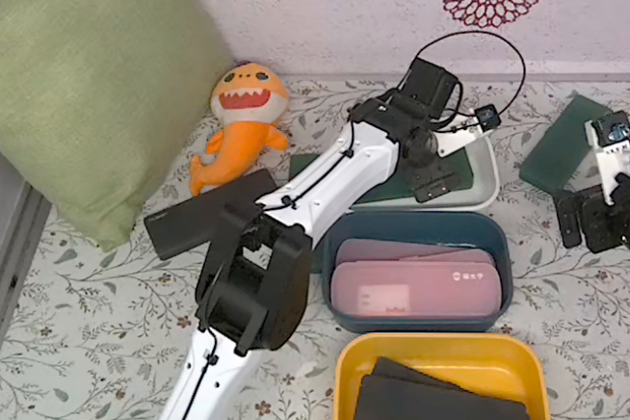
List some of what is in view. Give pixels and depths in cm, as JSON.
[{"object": "green square pillow", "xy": [77, 44], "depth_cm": 59.3}, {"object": "yellow storage box", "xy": [409, 405], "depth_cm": 83.4}]
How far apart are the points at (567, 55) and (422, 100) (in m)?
0.514
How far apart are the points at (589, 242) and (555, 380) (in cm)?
23.9
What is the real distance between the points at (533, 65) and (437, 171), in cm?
40.8
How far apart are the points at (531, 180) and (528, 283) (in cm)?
18.0
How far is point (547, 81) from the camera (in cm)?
123.9
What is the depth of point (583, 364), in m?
0.919
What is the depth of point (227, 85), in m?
1.126
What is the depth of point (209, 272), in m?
0.673
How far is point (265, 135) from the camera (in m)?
1.098
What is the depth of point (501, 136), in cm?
116.8
